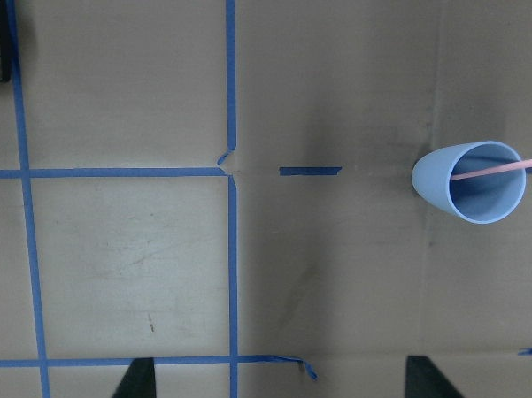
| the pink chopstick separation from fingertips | 34.8 cm |
